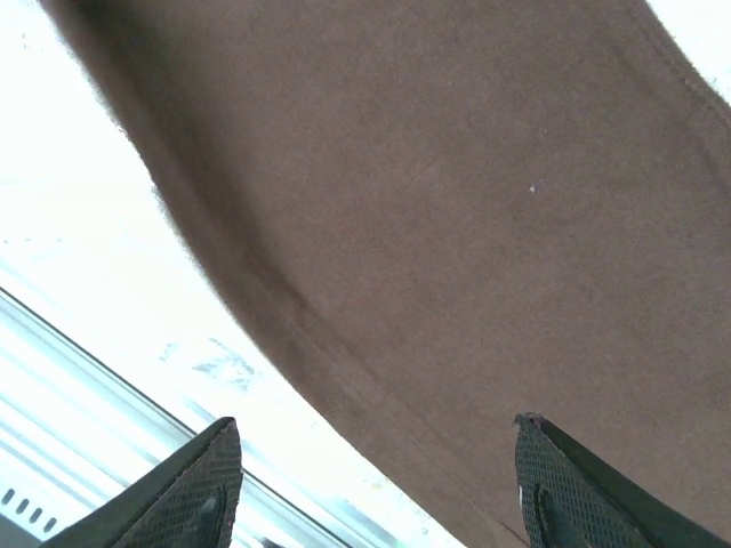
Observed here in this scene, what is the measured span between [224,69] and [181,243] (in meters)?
0.084

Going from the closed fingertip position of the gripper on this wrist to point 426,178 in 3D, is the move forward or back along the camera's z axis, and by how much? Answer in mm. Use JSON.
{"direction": "forward", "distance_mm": 102}

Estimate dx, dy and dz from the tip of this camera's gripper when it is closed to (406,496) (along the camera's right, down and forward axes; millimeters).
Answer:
(18, 89, 155)

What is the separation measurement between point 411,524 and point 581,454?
21.6 centimetres

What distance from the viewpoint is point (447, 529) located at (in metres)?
0.253

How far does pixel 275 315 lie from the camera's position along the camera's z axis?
226mm

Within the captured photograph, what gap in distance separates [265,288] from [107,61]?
124mm

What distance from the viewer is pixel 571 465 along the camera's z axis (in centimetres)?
6.9

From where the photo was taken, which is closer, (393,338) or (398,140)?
(398,140)

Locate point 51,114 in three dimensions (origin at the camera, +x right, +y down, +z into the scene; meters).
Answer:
(-0.150, -0.076, 0.210)

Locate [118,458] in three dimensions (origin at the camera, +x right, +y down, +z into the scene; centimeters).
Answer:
(-15.2, 11.0, 26.8)

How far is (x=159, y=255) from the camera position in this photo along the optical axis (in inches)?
8.82

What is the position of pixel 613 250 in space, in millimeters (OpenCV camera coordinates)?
(107, -11, 196)

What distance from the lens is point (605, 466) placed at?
2.71 inches

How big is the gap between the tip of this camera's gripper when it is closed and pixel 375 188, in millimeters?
129

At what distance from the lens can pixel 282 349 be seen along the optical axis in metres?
0.231

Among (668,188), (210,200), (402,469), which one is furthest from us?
(402,469)

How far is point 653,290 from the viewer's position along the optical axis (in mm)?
199

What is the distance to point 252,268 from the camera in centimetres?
22.0

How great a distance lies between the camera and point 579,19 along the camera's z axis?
0.562 ft

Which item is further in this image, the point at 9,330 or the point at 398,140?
the point at 9,330

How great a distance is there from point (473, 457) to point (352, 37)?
8.29 inches

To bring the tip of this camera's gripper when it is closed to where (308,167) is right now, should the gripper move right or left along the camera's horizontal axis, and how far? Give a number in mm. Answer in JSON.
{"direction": "left", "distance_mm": 30}

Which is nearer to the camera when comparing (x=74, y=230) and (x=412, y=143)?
(x=412, y=143)

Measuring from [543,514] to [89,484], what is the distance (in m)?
0.298

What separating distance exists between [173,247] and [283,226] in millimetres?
59

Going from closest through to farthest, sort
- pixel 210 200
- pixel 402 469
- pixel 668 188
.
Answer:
1. pixel 668 188
2. pixel 210 200
3. pixel 402 469
